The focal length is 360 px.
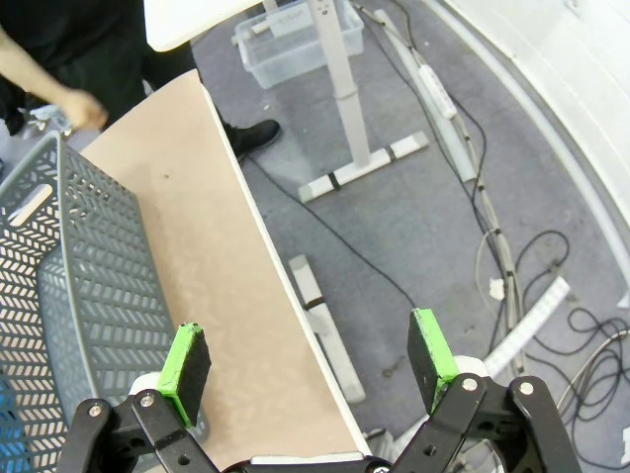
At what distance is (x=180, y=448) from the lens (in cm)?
7.1

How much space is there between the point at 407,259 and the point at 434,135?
18.92 inches

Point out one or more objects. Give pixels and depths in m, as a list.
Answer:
- white table leg (345, 98): 0.879 m

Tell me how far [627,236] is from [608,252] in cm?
9.9

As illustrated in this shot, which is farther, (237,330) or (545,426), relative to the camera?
(237,330)

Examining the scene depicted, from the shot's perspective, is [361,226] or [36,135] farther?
[36,135]

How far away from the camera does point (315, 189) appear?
4.151 feet

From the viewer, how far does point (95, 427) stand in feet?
0.242

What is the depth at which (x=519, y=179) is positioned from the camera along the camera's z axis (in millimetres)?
1126

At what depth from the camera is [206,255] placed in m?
0.324

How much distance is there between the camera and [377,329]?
111.3 centimetres

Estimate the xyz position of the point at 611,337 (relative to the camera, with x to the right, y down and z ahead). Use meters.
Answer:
(1.005, 0.335, 0.887)

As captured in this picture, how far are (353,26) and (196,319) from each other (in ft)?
4.624

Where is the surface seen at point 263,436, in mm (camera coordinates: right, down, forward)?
(-43, 165, 265)

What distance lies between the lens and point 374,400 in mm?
1052

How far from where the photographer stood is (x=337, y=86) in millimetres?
840

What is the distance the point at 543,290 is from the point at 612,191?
1.453ft

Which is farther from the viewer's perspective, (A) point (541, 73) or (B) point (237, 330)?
(A) point (541, 73)
